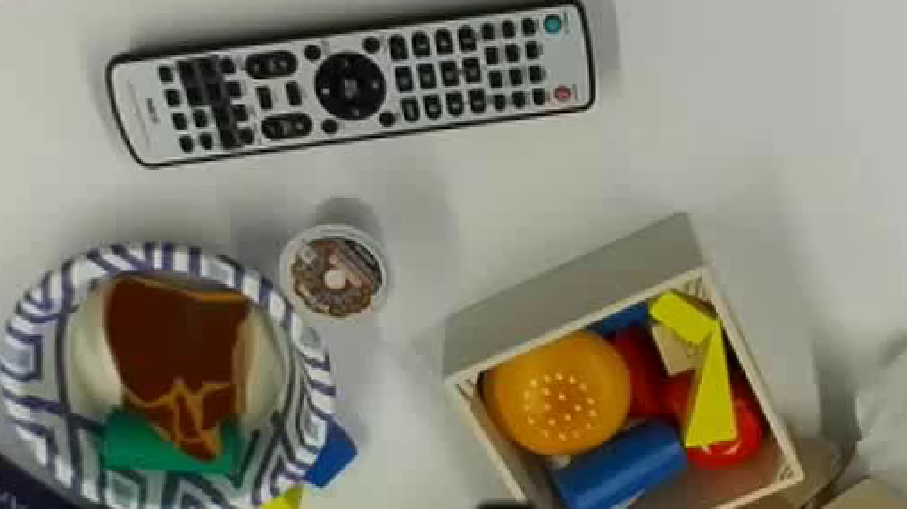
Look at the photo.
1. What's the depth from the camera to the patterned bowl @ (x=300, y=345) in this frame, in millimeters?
I'd say 601 mm.
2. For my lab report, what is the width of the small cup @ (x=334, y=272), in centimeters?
Probably around 4.8 cm.
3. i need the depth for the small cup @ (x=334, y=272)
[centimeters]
Around 58.4 cm.
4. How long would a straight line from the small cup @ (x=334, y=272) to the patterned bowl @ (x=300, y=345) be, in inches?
I get 1.6 in.
